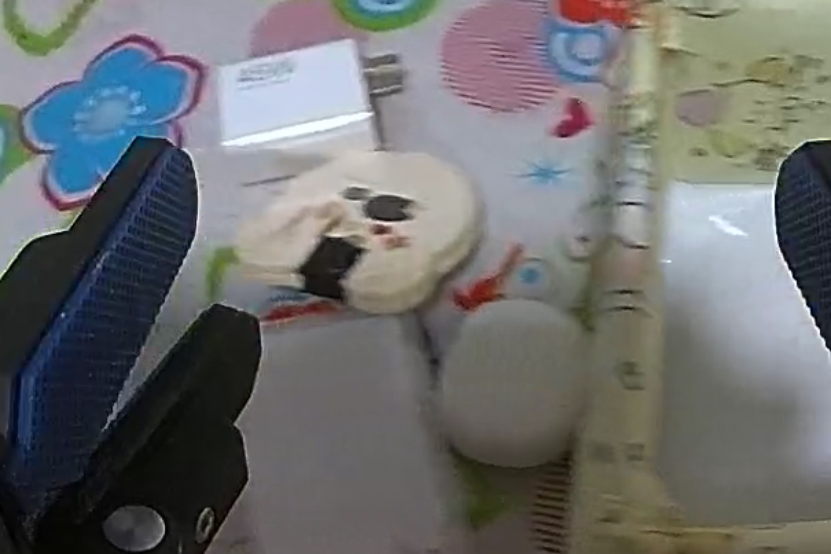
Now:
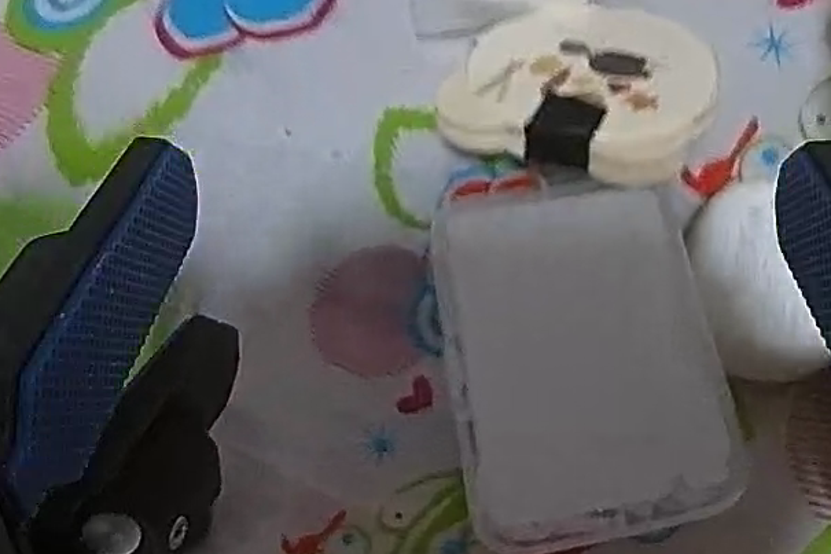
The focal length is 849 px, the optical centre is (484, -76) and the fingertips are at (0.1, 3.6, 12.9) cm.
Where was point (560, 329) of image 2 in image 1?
[321, 426]
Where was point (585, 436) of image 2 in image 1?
[337, 507]
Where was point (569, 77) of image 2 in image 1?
[342, 222]
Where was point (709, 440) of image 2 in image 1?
[429, 514]
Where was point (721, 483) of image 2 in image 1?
[438, 549]
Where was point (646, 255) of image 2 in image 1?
[391, 368]
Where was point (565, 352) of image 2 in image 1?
[324, 443]
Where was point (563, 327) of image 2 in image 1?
[324, 425]
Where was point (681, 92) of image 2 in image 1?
[432, 233]
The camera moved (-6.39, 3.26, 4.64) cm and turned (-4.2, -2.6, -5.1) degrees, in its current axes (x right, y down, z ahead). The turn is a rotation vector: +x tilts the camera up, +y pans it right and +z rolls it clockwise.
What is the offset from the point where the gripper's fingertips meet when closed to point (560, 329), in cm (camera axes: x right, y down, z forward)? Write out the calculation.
In image 1: (321, 426)
Lens distortion: too large to triangulate
Depth ≈ 16.6 cm
Right of the camera ≈ 1.6 cm
Down from the camera ≈ 8.6 cm
From the fingertips = (right, down, depth) − fingertips = (1.6, 8.6, 16.6) − (0.1, 3.6, 12.9) = (1.5, 5.0, 3.7) cm
Would closing now pinch that exact spot? no
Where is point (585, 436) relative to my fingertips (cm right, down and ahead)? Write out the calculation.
In image 1: (337, 507)
Lens distortion: too large to triangulate
Depth ≈ 14.9 cm
Right of the camera ≈ 2.1 cm
Down from the camera ≈ 10.4 cm
From the fingertips = (right, down, depth) − fingertips = (2.1, 10.4, 14.9) − (0.1, 3.6, 12.9) = (2.0, 6.8, 2.0) cm
Would closing now pinch that exact spot? no
